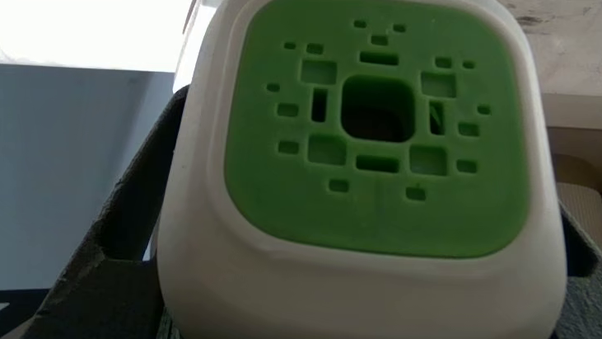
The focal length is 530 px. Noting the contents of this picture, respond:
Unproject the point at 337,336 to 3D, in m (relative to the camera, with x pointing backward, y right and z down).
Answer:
(-0.066, 0.004, 0.020)

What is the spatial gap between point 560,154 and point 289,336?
4.151ft

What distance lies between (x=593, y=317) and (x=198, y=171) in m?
0.062

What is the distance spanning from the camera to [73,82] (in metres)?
0.984

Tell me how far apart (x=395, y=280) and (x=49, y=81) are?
1.068 m

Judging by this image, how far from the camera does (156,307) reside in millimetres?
82

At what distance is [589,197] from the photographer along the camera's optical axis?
46.83 inches

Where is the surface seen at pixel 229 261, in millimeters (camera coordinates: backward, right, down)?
(-67, -9, 11)

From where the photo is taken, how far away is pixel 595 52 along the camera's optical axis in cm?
19.2

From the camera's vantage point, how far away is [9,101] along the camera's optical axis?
3.210ft

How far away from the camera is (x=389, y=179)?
71 mm

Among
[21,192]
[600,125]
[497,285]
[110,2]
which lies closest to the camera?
[497,285]

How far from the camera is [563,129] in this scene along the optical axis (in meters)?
1.121

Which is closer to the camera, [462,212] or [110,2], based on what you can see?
[462,212]

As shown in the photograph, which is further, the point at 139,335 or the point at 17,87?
the point at 17,87

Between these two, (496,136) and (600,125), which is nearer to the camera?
(496,136)

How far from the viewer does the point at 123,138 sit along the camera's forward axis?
0.944m

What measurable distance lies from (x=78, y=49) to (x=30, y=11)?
2.5 centimetres

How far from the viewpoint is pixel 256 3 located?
0.261ft

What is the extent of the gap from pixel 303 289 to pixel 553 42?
163 millimetres

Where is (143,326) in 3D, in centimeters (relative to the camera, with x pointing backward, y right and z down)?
(-7.9, -2.3, 2.3)

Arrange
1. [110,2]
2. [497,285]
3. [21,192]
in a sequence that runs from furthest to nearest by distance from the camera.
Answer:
[21,192]
[110,2]
[497,285]
